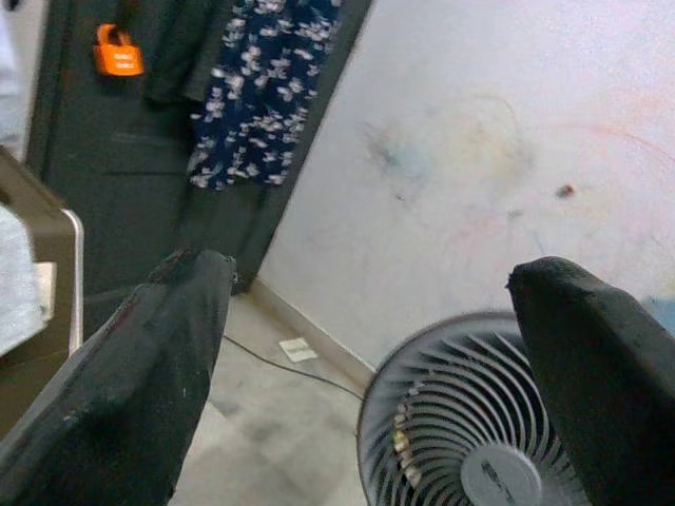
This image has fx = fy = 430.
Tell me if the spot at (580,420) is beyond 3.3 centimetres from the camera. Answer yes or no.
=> Yes
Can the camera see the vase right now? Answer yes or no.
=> No
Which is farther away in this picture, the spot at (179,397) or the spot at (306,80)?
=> The spot at (306,80)
